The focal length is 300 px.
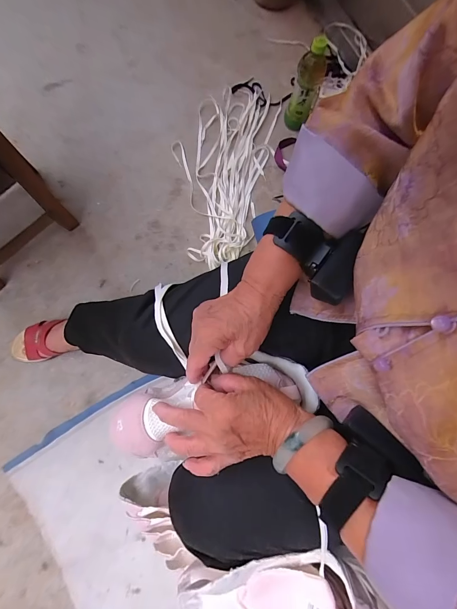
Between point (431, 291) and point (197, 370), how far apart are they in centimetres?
21.1

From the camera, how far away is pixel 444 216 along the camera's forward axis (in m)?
0.197

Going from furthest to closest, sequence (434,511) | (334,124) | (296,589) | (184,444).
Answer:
(296,589) → (184,444) → (334,124) → (434,511)

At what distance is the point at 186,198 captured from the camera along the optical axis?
823 mm

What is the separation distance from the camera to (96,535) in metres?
0.618

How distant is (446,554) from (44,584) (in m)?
0.762

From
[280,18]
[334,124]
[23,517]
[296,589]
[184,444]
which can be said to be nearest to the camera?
[334,124]

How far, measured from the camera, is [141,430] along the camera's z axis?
0.319 metres

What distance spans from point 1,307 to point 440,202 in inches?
34.60

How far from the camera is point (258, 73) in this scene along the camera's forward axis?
37.92 inches

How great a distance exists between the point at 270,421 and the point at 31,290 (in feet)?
2.372

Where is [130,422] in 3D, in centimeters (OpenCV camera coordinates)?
(-10.4, 12.6, 32.2)

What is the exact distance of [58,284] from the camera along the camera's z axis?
0.751 metres

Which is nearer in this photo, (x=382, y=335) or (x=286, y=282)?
(x=382, y=335)

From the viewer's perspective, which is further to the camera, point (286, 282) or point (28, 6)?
point (28, 6)

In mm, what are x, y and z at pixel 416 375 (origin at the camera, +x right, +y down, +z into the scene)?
(120, 45, 192)

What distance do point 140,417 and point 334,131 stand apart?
1.079ft

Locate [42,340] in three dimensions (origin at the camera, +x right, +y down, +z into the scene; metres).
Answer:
(-0.395, 0.077, 0.639)

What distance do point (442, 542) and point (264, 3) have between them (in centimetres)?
147.5

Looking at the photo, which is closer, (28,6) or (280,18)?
(28,6)

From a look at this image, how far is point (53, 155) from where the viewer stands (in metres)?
0.824

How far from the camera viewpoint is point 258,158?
2.814 feet

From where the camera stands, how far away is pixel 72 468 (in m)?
0.648
